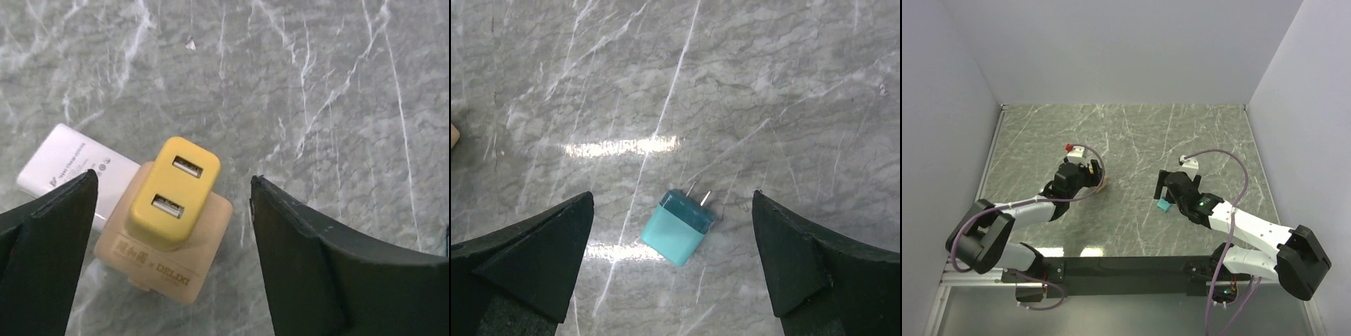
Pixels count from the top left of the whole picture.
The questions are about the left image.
jaw tip to the beige socket block at (x=162, y=277) distance (centimeters):
4.9
claw tip to the yellow two-port charger at (x=173, y=204) distance (centimeters):
1.9
